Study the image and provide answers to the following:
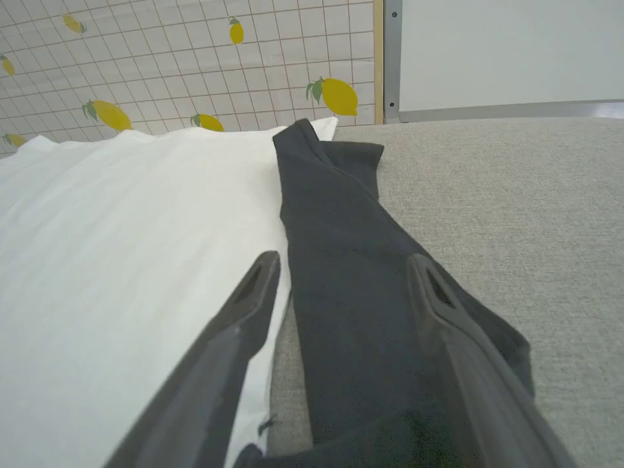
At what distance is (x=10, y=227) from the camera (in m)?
0.228

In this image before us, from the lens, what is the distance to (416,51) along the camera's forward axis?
81.3cm

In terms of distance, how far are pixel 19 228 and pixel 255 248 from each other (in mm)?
176

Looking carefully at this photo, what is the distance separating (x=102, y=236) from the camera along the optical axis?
0.670ft

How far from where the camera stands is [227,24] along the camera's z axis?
671 mm

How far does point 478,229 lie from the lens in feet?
0.552

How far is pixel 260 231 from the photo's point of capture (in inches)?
7.43

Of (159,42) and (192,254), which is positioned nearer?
(192,254)

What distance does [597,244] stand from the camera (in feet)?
0.490

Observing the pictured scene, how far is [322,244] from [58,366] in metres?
0.129

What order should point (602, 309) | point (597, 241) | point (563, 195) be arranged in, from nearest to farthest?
point (602, 309) → point (597, 241) → point (563, 195)

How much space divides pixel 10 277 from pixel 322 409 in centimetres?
19.5

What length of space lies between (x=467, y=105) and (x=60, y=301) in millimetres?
1008

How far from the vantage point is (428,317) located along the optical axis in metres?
0.081

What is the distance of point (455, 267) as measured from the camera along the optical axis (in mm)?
153

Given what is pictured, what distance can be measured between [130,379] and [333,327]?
8.5 centimetres

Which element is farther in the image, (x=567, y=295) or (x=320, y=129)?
(x=320, y=129)

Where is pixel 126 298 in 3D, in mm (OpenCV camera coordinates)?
(-93, 32, 165)

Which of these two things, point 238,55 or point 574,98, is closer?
point 238,55

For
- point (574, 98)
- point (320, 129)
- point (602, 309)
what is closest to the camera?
point (602, 309)

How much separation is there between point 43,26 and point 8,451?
94.2 cm

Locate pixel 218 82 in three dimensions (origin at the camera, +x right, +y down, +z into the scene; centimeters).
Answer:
(-21.9, -35.4, 76.0)

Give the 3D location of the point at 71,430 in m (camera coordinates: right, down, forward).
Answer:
(-0.090, 0.074, 0.121)
